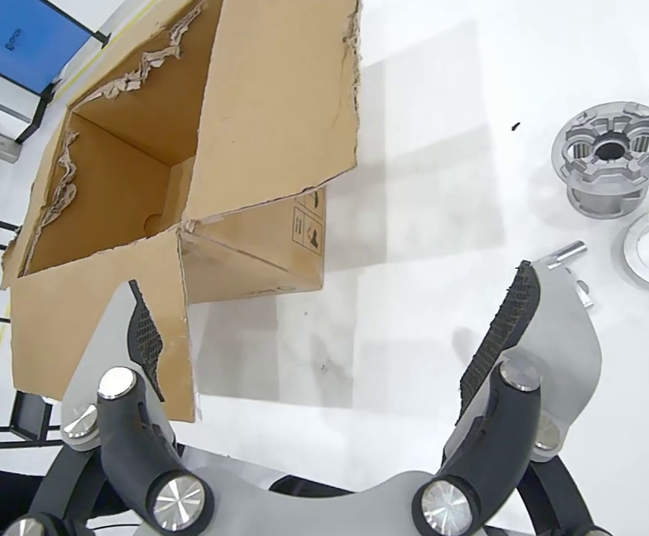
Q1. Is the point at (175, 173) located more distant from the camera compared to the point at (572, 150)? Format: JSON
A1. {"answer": true}

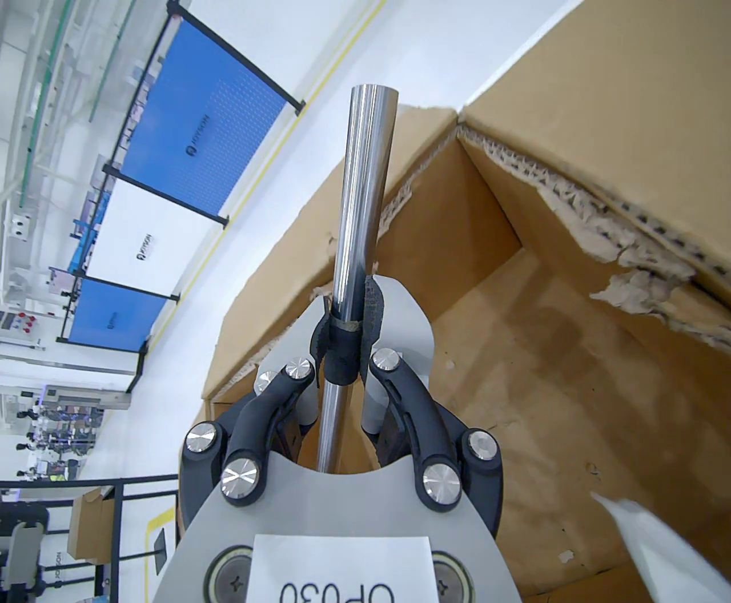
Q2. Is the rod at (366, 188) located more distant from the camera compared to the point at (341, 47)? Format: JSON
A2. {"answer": false}

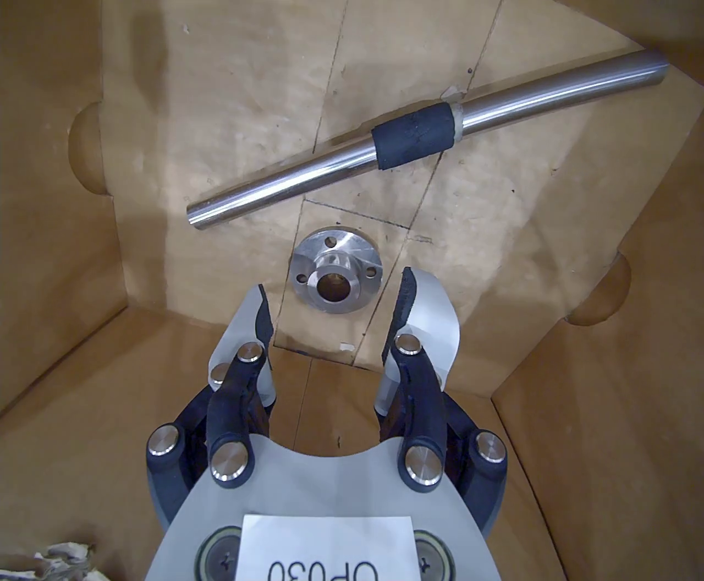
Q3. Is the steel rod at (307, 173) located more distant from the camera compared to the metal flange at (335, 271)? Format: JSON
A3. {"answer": false}

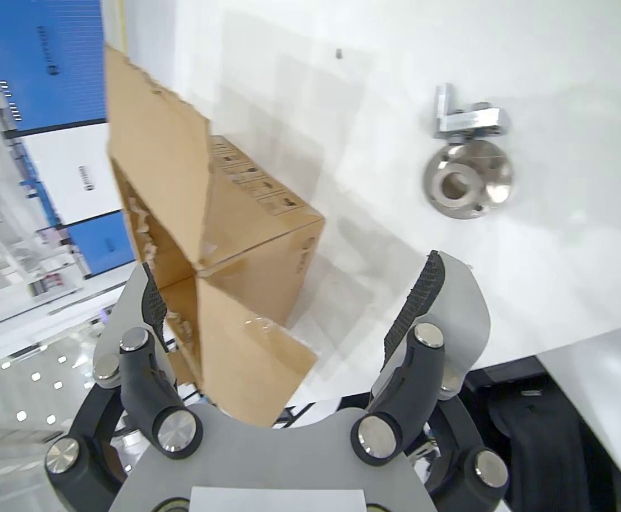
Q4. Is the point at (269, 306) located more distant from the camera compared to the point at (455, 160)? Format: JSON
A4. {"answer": true}

